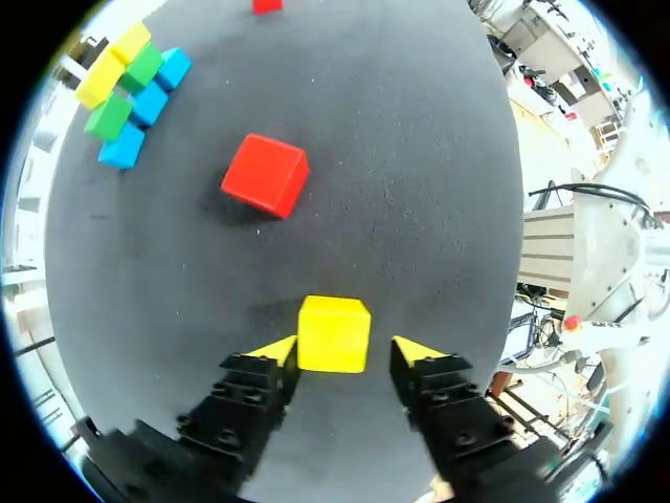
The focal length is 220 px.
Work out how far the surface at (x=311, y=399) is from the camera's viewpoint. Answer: Roughly 12.0 cm from the viewpoint.
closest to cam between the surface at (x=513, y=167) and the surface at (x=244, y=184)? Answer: The surface at (x=244, y=184) is nearer.
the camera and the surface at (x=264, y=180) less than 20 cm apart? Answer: yes
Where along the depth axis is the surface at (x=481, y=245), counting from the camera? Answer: Approximately 12.4 cm.
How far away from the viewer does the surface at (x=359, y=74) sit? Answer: Around 11.6 cm.
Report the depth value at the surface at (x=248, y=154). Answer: The depth is 8.5 cm.
